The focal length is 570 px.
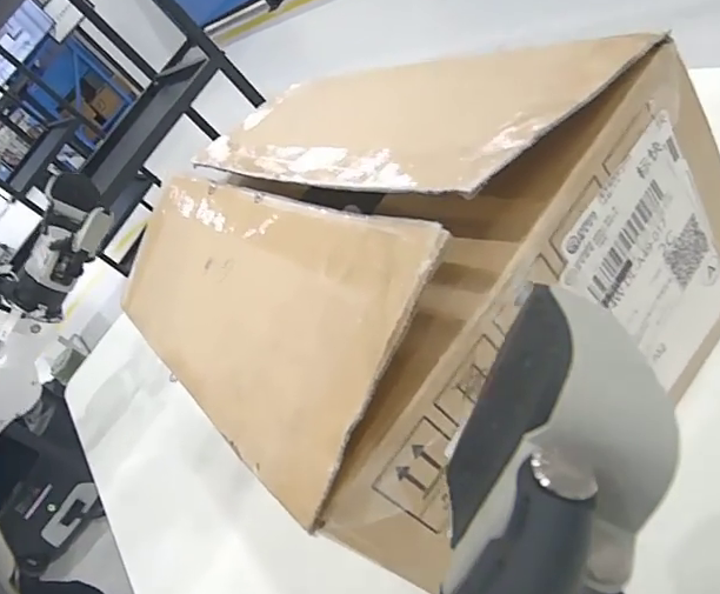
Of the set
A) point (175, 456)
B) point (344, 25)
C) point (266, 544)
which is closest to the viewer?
point (266, 544)

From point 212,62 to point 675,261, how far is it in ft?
3.03

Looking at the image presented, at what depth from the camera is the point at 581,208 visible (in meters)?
0.24

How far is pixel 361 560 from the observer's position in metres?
0.38

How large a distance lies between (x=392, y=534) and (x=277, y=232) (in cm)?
15.1

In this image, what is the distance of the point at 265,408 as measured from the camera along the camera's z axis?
9.97 inches

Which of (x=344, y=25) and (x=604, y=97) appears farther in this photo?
(x=344, y=25)

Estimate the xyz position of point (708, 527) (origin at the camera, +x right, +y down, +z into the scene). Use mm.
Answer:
(159, 107, 291)

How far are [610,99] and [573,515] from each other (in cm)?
21.6

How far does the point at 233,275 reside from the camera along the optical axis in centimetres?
32.0

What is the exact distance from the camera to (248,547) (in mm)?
433

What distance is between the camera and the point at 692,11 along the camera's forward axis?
1461 mm

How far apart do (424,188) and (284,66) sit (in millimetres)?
3074

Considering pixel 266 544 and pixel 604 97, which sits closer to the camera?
pixel 604 97

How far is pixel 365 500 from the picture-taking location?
220mm

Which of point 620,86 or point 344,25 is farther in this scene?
point 344,25

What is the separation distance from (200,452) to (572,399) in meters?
0.50

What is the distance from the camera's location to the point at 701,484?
0.30m

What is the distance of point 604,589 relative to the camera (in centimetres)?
8.4

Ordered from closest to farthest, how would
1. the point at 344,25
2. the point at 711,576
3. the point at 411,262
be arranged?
the point at 411,262
the point at 711,576
the point at 344,25

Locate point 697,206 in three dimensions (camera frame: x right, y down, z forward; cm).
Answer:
(15.6, -4.0, 28.8)

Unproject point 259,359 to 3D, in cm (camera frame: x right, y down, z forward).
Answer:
(-4.8, 3.3, 27.0)

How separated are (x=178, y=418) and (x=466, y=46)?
1.82 meters
